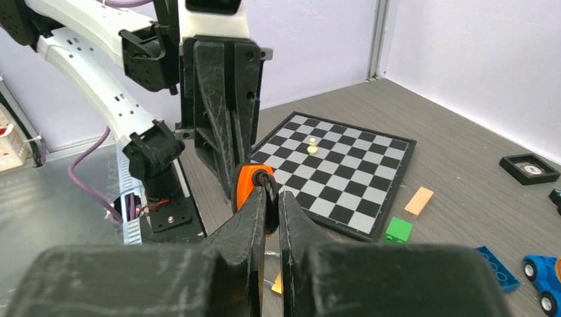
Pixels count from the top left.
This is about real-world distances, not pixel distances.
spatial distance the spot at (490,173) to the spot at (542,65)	250 mm.
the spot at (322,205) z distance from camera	523 mm.
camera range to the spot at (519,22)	628 mm.
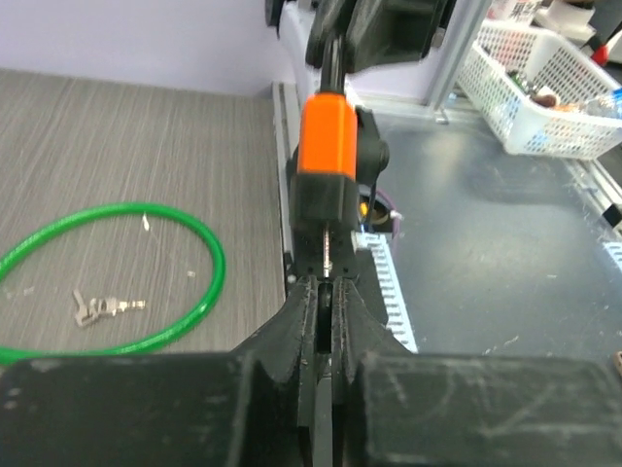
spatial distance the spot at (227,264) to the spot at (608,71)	4356 mm.
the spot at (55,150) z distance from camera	527 mm.
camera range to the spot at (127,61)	656 mm.
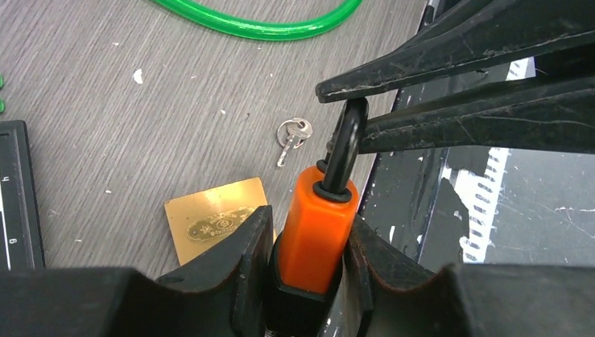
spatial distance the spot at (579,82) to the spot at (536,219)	321 mm.
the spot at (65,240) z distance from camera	221 mm.
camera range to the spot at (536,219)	329 mm.
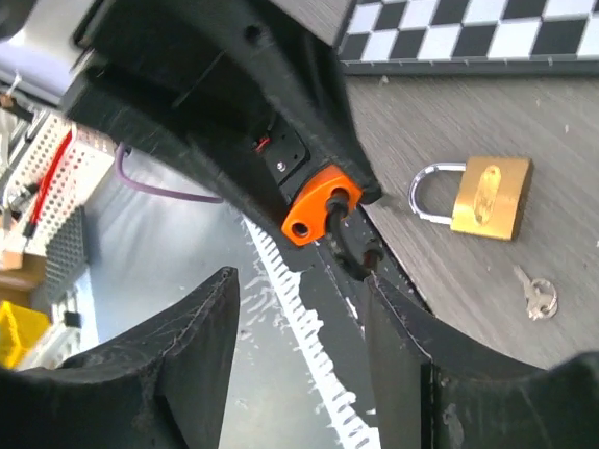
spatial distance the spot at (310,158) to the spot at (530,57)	241 mm.
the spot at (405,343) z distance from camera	81 mm.
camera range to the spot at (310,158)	513 mm.
